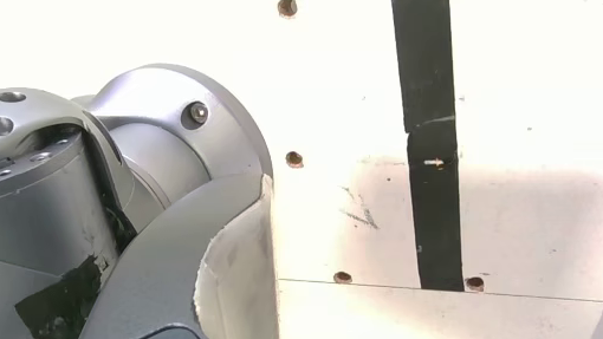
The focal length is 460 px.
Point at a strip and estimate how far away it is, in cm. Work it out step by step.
Location: (432, 126)
Opposite edges: (403, 119), (455, 116)
Size in the image = sqrt((455 - 403)**2 + (119 - 116)**2) = 52 px
Actual size ~ 2.0 cm
Depth = focal length * actual size / size in the image = 460 * 2.0 / 52 = 17.7 cm
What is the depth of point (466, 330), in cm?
23.3
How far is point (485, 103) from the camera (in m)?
0.175
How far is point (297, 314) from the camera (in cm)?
27.2
